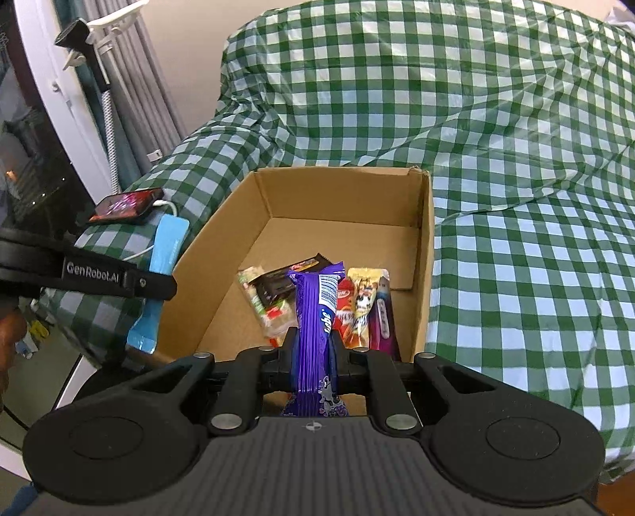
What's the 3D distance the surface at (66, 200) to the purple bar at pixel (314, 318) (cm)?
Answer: ~140.9 cm
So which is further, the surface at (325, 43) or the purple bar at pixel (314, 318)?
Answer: the surface at (325, 43)
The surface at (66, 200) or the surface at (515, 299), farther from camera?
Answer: the surface at (66, 200)
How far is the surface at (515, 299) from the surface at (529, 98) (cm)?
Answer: ~43.4 cm
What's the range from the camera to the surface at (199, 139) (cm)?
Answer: ~56.7 cm
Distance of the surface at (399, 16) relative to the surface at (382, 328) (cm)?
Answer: ~64.4 cm
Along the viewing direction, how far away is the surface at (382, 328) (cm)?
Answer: ~31.3 cm
